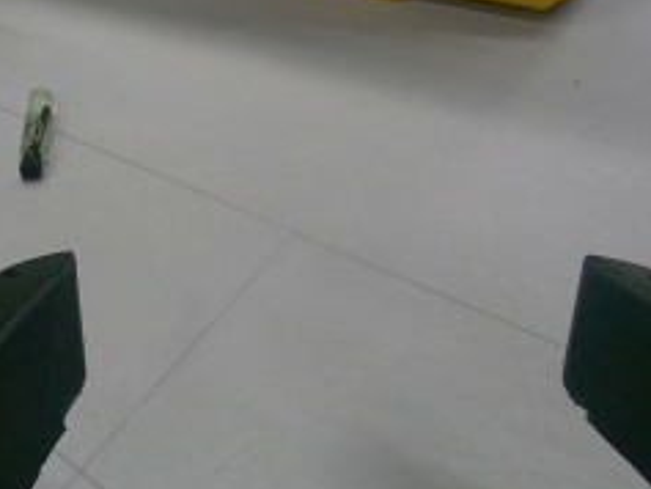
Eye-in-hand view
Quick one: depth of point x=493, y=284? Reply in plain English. As far as I can tell, point x=493, y=284 is 6.9 in from the camera.
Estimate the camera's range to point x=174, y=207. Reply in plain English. Point x=174, y=207 has a depth from the camera of 8.1 in.
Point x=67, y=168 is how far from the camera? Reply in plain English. The depth of point x=67, y=168 is 8.8 in.
